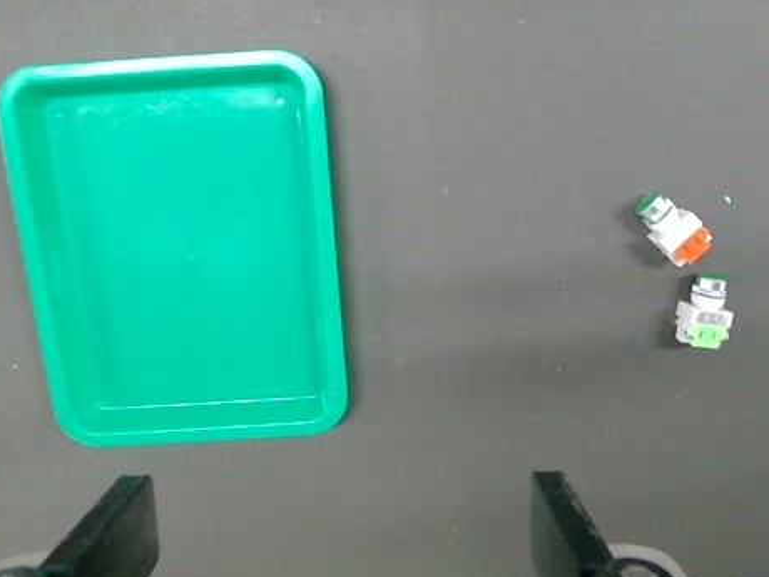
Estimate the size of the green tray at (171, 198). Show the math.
True size: about 33.1 cm
Opposite edges: (156, 58), (187, 440)
Size in the image = sqrt((187 - 156)^2 + (440 - 58)^2) = 383 px
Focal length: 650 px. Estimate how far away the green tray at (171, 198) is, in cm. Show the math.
Distance = focal length * true size / size in the image = 650 * 33.1 / 383 = 56.2 cm
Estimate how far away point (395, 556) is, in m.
0.649
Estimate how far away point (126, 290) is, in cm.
58.0
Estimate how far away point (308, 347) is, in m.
0.593
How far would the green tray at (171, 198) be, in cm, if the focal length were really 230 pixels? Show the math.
Distance = focal length * true size / size in the image = 230 * 33.1 / 383 = 19.9 cm
